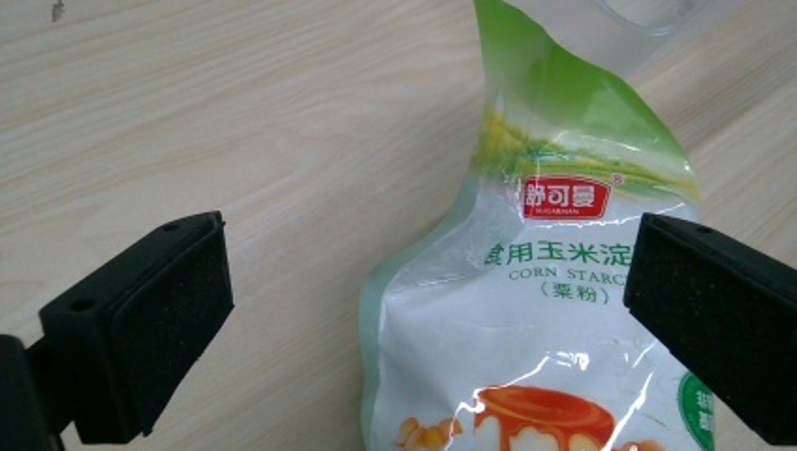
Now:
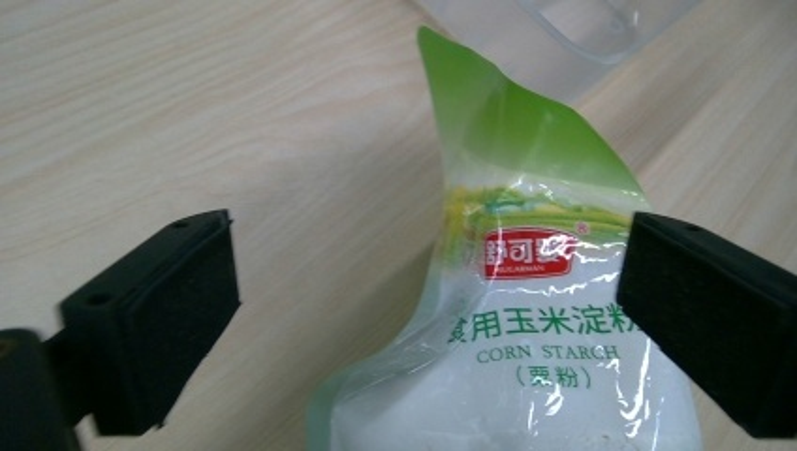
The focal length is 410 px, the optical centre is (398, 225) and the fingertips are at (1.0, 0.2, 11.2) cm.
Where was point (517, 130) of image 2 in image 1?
[560, 89]
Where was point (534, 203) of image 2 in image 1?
[574, 156]
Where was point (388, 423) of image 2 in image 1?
[429, 313]
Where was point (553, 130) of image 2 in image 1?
[597, 93]
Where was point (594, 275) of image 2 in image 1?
[626, 217]
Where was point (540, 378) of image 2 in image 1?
[561, 292]
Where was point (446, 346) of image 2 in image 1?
[483, 266]
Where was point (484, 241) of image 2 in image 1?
[524, 185]
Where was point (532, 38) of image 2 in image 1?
[588, 16]
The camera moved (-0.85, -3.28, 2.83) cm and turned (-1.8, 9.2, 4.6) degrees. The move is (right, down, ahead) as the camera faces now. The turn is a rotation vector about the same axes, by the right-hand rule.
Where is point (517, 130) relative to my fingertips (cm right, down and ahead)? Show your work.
Same point in image 1: (560, 89)
Lens distortion: small
Corrected for the turn = (560, 89) rotated by (1.8, -9.2, -4.6) degrees = (478, 72)
Parallax in y = 72 − 130 = -58 px
Pixels from centre = 72 − 225 = -153 px
Depth = (focal length × move down − pixels from centre × move ahead) / parallax = (410 × (-3.28) − (-153) × 2.83) / (-58) = (-1344.8 − (-432.99)) / (-58) = -911.81 / (-58) = 15.7 cm
Right of the camera = (x − centre x) × depth / focal length = (517 − 398) × 15.7 / 410 = 4.6 cm
Down from the camera = (y − centre y) × depth / focal length = (130 − 225) × 15.7 / 410 = -3.6 cm
Offset = (right, down, depth) − fingertips = (4.6, -3.6, 15.7) − (1.0, 0.2, 11.2) = (3.6, -3.8, 4.5) cm
Would the fingertips close on that exact spot? no
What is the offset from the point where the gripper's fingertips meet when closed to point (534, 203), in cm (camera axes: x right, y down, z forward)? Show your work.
Same point in image 1: (574, 156)
Lens distortion: small
Corrected for the turn = (574, 156) rotated by (1.8, -9.2, -4.6) degrees = (495, 136)
Parallax in y = 136 − 203 = -67 px
Pixels from centre = 136 − 225 = -89 px
Depth = (focal length × move down − pixels from centre × move ahead) / parallax = (410 × (-3.28) − (-89) × 2.83) / (-67) = (-1344.8 − (-251.87)) / (-67) = -1092.93 / (-67) = 16.3 cm
Right of the camera = (x − centre x) × depth / focal length = (534 − 398) × 16.3 / 410 = 5.4 cm
Down from the camera = (y − centre y) × depth / focal length = (203 − 225) × 16.3 / 410 = -0.9 cm
Offset = (right, down, depth) − fingertips = (5.4, -0.9, 16.3) − (1.0, 0.2, 11.2) = (4.4, -1.1, 5.1) cm
Would the fingertips close on that exact spot? no
